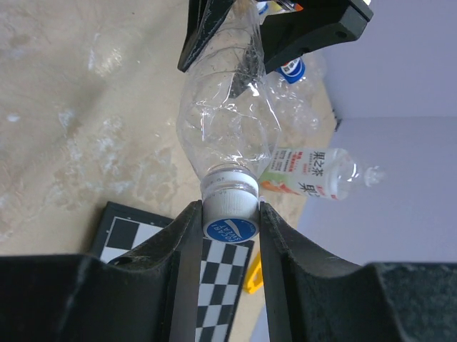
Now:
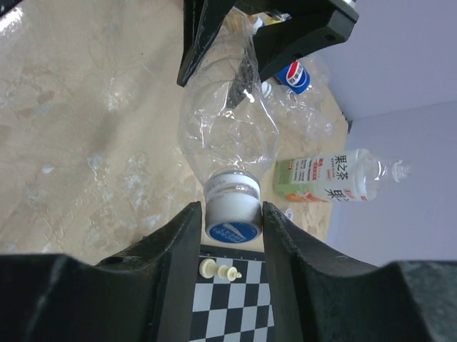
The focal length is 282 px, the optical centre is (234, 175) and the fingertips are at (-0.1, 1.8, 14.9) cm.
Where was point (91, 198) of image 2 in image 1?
[58, 154]
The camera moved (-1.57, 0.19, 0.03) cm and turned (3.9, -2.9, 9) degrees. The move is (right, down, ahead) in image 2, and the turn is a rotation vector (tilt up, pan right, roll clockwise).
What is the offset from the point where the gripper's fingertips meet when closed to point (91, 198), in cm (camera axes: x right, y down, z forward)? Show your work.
Same point in image 1: (58, 154)
Lens distortion: small, but there's too little parallax to triangulate reliably
Depth by eye ≈ 30.5 cm
Right of the camera = (x - centre x) · depth / focal length = (91 - 234) · 30.5 / 282 = -15.5 cm
Down from the camera = (y - centre y) · depth / focal length = (198 - 175) · 30.5 / 282 = 2.5 cm
Offset = (right, down, depth) - fingertips = (-15.5, 2.5, 30.5) - (-0.1, 1.8, 14.9) = (-15.4, 0.7, 15.6) cm
Would the fingertips close on that exact spot? no
